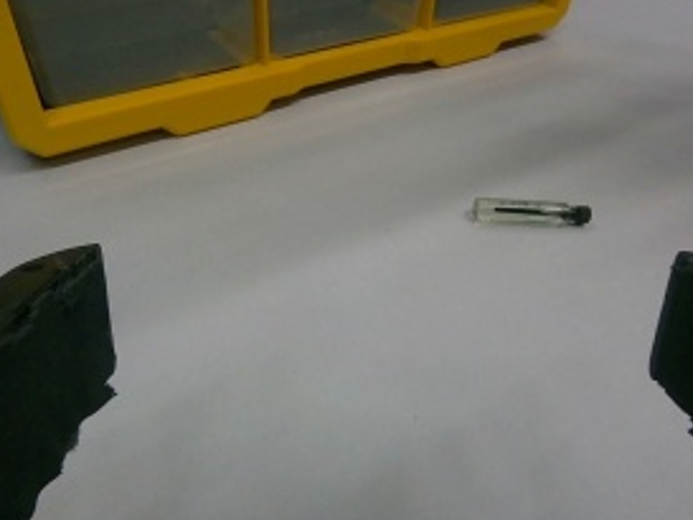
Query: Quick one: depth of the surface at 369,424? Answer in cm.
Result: around 17.2cm
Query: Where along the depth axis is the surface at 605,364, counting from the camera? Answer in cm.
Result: around 19.6cm
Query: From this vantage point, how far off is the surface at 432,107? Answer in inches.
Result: around 13.3in
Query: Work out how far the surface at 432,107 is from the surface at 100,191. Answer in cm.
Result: around 19.7cm
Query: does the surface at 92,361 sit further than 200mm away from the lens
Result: no
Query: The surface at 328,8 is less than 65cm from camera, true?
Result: yes
